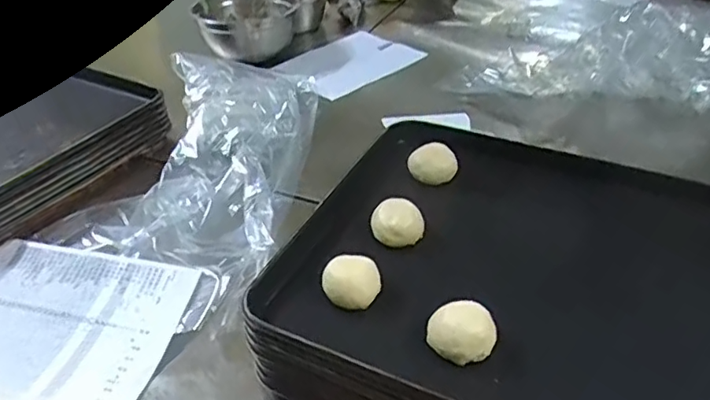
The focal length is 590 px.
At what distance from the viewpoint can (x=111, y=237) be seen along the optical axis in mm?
773

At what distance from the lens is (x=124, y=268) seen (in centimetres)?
70.5

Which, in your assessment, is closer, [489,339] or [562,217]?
[489,339]

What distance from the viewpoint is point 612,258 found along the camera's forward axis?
0.681 meters

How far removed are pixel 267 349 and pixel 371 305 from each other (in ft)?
0.354

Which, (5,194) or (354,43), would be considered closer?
(5,194)

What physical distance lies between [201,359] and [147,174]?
412 mm

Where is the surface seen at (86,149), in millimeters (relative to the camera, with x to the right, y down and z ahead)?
(-381, -72, 835)

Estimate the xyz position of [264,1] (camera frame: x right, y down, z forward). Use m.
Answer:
(-0.185, -0.409, 1.212)

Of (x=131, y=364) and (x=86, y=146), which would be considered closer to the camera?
(x=131, y=364)

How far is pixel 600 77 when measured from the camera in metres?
1.007

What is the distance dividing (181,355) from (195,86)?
1.662 feet

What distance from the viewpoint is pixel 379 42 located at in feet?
4.091

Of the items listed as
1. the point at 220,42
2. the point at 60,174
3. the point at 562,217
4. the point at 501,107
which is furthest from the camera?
the point at 220,42

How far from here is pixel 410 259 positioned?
635 millimetres

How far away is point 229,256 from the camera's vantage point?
0.716 meters

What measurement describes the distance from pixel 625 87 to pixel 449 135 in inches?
17.05

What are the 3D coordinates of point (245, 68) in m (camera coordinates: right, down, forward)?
(-0.195, -0.235, 1.054)

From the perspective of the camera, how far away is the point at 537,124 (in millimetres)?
1012

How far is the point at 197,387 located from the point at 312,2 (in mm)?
947

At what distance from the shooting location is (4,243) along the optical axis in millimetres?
753

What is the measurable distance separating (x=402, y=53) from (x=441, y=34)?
180mm

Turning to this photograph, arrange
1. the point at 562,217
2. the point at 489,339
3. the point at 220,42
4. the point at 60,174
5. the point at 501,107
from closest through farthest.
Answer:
the point at 489,339, the point at 562,217, the point at 60,174, the point at 501,107, the point at 220,42
